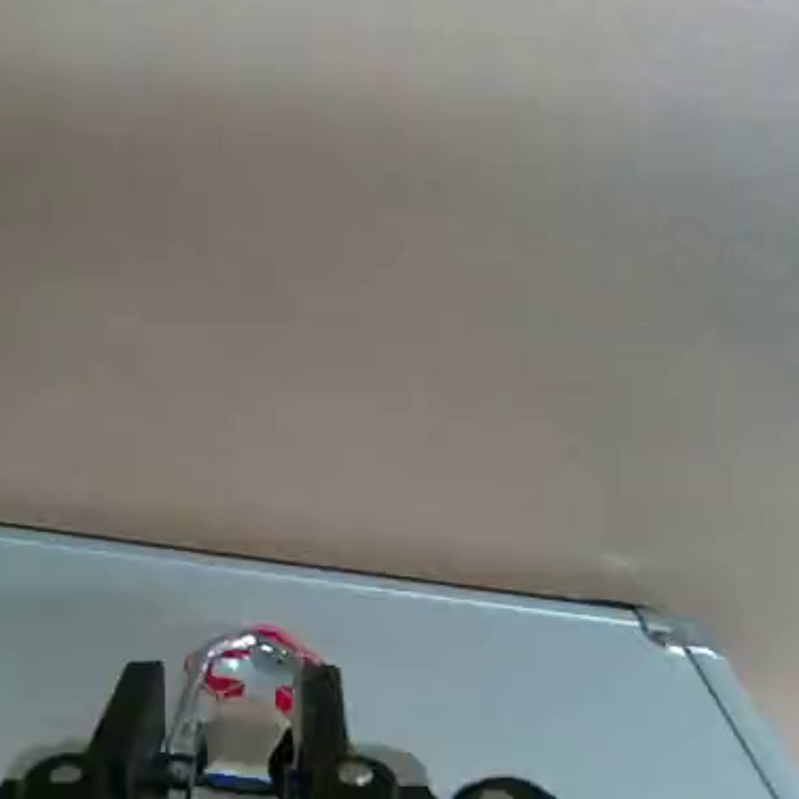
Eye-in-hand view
1. Give me the range from the camera to the small latch at (x=244, y=679). I need it in mm. A rough figure will do. Number only.
180
